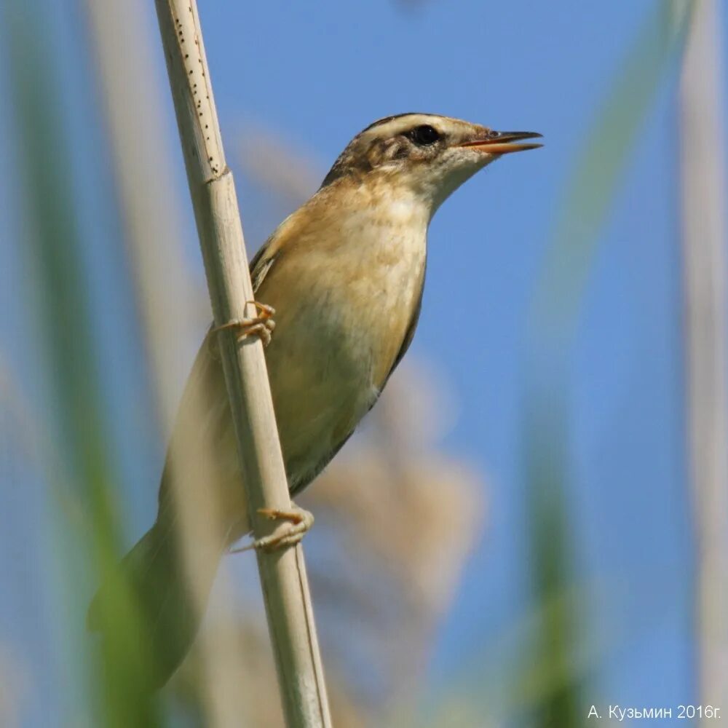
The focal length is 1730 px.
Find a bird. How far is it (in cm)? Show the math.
Pixel: (310, 343)
Endpoints: (105, 636), (445, 116)
Apparent size = √((445 − 105)² + (636 − 116)²) = 621 px
True size ≈ 11.0 cm
Distance from the camera = focal length × true size / apparent size = 1730 × 11.0 / 621 = 30.6 cm
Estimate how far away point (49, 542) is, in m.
0.167
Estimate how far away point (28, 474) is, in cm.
17.4
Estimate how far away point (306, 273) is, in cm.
30.0
